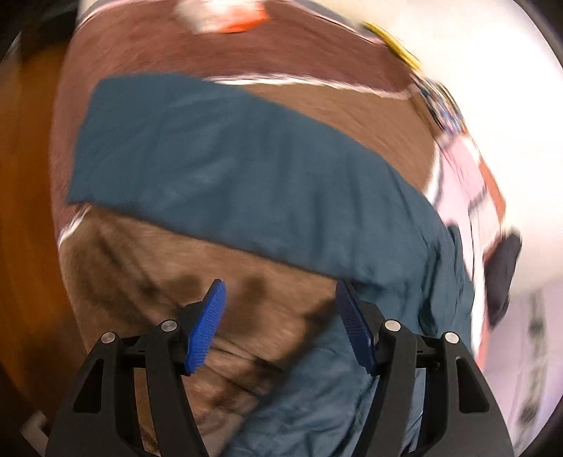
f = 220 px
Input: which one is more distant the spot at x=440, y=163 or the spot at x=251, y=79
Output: the spot at x=440, y=163
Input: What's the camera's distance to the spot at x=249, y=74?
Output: 21.8 centimeters
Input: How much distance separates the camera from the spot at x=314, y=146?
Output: 19.8 centimeters
